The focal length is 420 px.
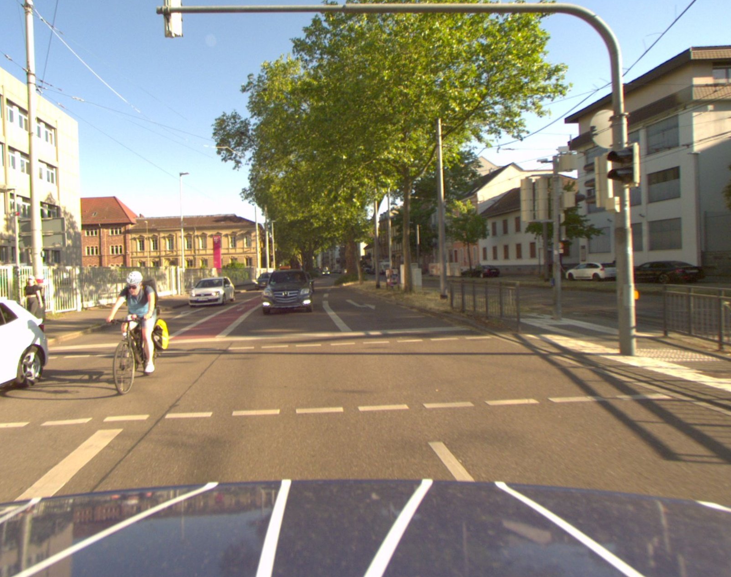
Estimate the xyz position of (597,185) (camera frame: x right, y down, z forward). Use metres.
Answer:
(3.47, -1.62, 7.28)

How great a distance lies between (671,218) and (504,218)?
74.4ft

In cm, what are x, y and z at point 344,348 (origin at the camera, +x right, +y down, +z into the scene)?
(-53, 122, 865)

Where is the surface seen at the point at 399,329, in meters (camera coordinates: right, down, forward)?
(0.69, 1.03, 10.89)

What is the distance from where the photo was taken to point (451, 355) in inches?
306

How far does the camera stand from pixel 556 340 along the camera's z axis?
9149mm

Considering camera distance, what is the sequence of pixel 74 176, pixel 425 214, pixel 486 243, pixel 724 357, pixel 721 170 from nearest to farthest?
1. pixel 724 357
2. pixel 721 170
3. pixel 74 176
4. pixel 486 243
5. pixel 425 214

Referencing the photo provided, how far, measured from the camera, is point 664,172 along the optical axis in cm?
3760

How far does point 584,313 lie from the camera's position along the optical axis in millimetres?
14342

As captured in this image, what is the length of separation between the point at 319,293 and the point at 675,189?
27732mm

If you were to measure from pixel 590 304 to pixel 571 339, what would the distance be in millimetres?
8665

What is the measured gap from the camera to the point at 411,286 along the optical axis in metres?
19.9

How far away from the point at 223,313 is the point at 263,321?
3.87 meters

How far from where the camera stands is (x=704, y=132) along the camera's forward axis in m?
33.6

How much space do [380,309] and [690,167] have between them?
29.4 meters

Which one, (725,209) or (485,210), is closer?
(725,209)

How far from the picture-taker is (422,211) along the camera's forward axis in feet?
242

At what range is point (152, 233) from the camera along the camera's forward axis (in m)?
71.0

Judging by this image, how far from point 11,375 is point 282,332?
6.46 m

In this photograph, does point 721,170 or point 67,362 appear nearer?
point 67,362

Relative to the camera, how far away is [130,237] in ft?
230

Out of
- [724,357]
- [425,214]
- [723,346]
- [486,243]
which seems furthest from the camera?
[425,214]

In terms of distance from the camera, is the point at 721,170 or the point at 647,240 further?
the point at 647,240
